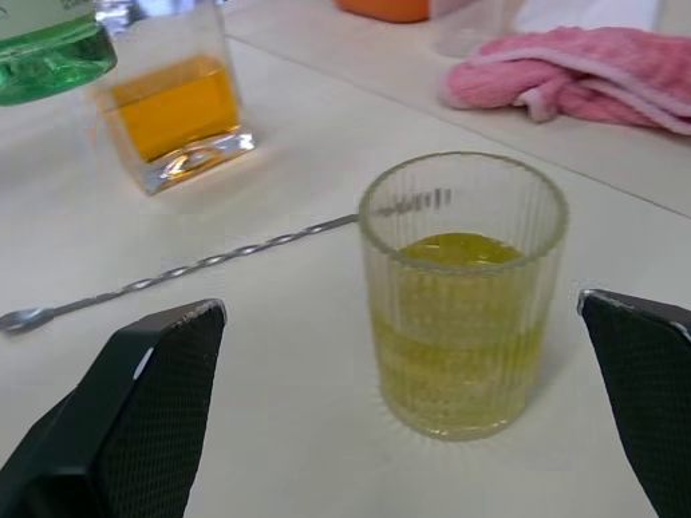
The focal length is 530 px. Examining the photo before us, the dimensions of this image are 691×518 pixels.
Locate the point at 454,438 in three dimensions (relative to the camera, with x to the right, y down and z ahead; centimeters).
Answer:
(4.3, 7.1, 20.7)

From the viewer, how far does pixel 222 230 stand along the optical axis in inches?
12.94

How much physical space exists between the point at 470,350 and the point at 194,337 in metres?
0.11

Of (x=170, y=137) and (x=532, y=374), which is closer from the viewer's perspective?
(x=532, y=374)

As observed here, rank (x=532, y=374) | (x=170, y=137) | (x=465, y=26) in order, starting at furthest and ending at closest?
(x=465, y=26), (x=170, y=137), (x=532, y=374)

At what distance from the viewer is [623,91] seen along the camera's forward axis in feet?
1.19

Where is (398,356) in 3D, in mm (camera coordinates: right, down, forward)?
(19, 35, 190)

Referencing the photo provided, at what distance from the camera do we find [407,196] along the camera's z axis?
195mm

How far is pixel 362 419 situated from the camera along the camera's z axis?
8.67 inches

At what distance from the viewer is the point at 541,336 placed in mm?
189

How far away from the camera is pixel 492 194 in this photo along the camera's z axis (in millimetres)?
198

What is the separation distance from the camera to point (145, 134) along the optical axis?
34.9cm

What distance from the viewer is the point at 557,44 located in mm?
385

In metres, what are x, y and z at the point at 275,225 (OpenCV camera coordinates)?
(-0.044, -0.021, 0.328)

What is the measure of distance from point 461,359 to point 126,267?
0.713ft

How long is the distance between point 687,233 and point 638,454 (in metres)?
0.25

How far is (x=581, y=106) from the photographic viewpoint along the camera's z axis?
0.38 metres

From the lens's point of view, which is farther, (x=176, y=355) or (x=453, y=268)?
(x=453, y=268)

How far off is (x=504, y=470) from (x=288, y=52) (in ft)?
1.53

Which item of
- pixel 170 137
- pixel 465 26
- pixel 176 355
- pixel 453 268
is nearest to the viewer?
pixel 176 355

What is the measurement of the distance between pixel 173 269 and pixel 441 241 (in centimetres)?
16.5

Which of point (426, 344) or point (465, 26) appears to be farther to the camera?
point (465, 26)

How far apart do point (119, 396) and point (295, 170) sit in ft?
1.06
